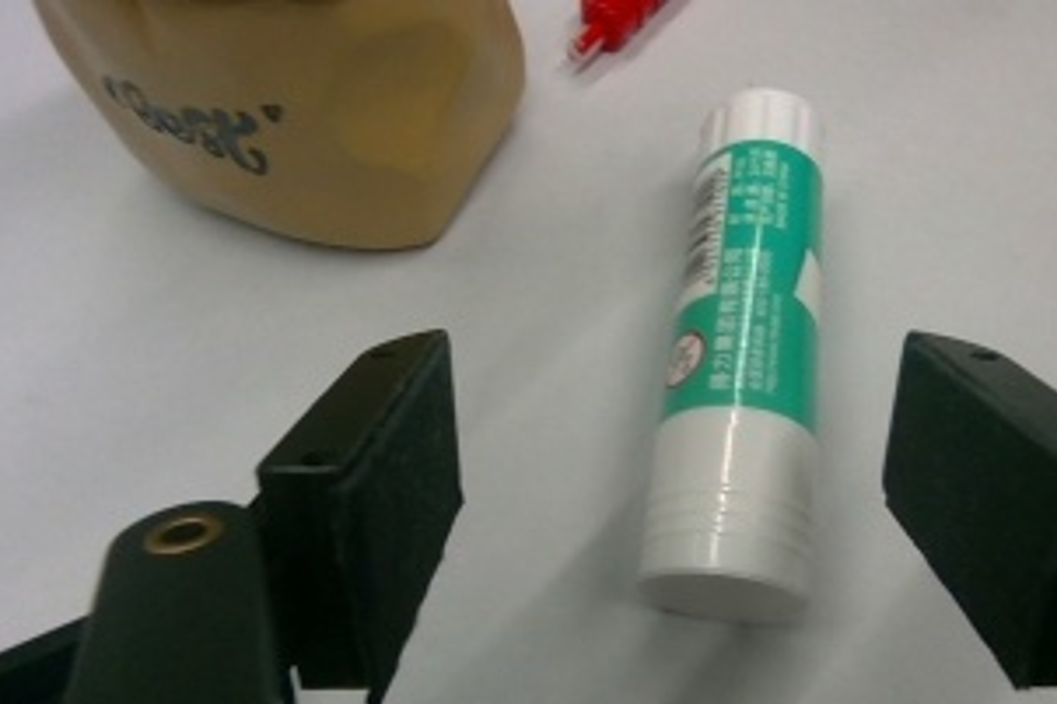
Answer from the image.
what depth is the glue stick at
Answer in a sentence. The depth is 4.3 inches.
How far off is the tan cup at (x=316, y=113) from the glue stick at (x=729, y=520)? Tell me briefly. About 3.6 inches, straight-line.
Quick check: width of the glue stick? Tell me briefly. Somewhere near 0.9 inches.
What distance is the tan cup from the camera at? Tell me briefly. Looks like 4.8 inches.
